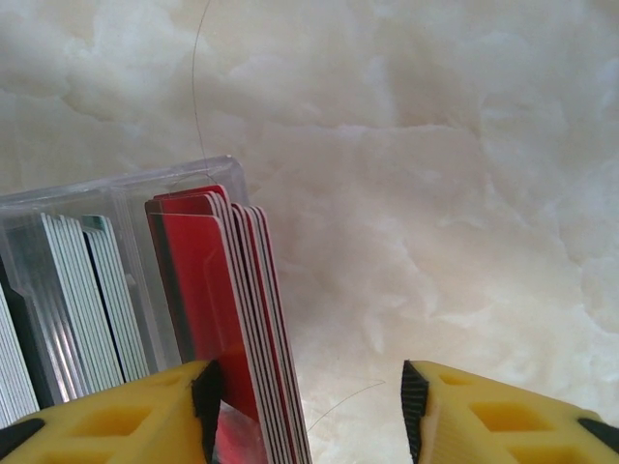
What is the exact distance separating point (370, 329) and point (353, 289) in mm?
19

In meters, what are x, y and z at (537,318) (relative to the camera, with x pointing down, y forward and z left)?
(0.034, 0.157, -0.095)

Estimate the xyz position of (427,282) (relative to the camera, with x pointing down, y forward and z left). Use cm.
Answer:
(1.9, 15.3, -4.7)

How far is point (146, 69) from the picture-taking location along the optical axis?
138 mm

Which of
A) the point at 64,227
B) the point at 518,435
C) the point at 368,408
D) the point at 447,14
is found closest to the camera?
the point at 518,435

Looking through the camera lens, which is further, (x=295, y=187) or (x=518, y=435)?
(x=295, y=187)

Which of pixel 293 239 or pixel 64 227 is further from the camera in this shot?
pixel 293 239

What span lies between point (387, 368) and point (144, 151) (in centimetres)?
13.1

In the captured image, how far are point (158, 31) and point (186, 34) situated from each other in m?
0.010

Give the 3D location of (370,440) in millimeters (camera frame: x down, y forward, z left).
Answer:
(90, 166, -27)

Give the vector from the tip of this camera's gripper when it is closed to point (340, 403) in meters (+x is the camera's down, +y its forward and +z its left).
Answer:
(0.036, 0.069, -0.013)

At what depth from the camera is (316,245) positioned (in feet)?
0.493

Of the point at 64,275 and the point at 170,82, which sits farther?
the point at 170,82

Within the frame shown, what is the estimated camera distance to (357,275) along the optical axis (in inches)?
6.01

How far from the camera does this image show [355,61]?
0.139 metres

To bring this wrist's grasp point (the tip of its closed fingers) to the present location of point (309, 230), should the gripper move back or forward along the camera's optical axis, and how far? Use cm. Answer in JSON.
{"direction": "forward", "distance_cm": 5.6}

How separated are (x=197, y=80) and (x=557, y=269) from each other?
0.522 ft

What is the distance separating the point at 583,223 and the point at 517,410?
0.114m

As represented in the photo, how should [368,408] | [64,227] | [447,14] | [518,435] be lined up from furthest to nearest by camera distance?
[368,408] > [447,14] > [64,227] > [518,435]

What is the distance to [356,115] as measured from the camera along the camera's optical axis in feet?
0.465

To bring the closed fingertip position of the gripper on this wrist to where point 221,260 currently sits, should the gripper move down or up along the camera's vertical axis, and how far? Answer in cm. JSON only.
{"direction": "up", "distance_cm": 3.0}

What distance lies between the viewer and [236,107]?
0.462 ft

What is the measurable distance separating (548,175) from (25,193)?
7.92 inches

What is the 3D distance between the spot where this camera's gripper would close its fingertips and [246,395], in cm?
1.8

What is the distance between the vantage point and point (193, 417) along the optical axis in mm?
76

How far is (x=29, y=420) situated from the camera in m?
0.064

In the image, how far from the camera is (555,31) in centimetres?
13.8
